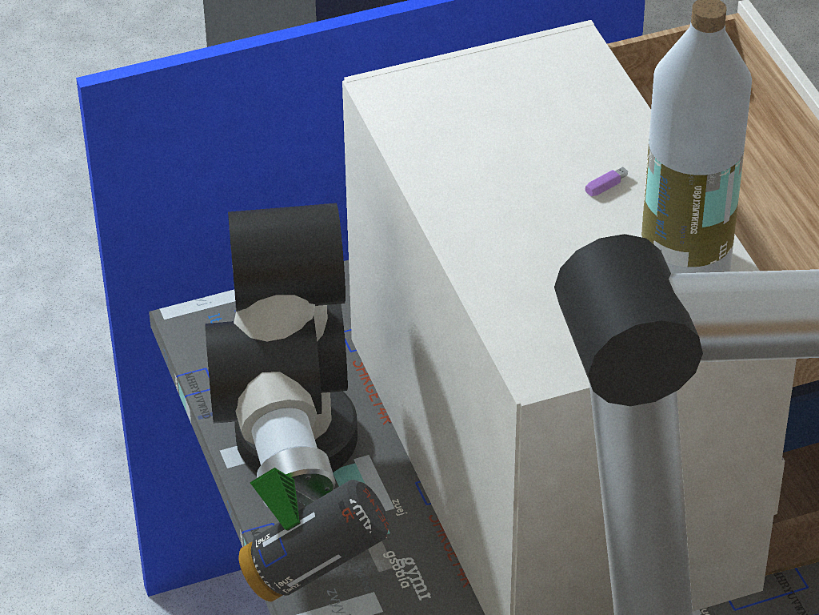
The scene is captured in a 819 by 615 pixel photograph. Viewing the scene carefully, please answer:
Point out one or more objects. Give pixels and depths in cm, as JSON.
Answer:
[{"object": "bottle", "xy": [697, 146], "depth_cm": 219.4}]

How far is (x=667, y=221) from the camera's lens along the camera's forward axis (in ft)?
7.44

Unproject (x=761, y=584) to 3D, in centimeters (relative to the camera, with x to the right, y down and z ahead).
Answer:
(36.9, 29.0, 255.4)

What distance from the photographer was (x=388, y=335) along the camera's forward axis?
265.0cm

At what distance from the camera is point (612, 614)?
98.27 inches

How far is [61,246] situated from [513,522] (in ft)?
6.19

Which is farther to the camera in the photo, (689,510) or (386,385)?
(386,385)

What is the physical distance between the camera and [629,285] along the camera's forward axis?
1.94 m

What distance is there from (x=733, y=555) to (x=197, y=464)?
108.8cm

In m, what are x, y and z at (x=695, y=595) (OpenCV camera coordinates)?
(0.296, 0.298, 2.525)

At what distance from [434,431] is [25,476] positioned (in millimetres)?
1312

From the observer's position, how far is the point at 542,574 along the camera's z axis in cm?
240.9

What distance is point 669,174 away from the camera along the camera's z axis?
2.23 metres

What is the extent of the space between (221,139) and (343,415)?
475 mm

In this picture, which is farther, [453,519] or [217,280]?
[217,280]

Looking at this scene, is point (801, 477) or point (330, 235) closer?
point (330, 235)

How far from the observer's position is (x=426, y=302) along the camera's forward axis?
2.45 m

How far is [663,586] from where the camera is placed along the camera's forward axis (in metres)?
2.18
